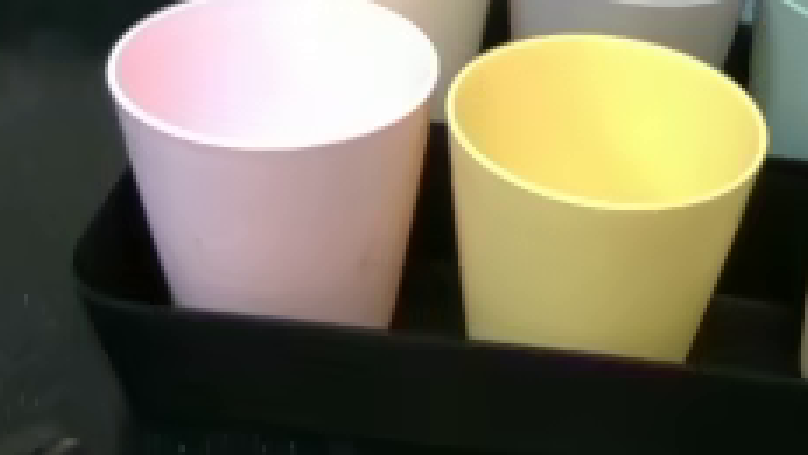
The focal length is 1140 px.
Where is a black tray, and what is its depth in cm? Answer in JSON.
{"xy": [718, 418], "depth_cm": 28.5}
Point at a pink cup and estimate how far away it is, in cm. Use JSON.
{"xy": [267, 78], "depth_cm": 30.0}
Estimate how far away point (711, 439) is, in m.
0.291
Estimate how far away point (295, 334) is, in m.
0.268
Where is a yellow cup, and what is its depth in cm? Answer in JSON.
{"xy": [610, 134], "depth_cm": 31.5}
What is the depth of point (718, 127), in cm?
29.8
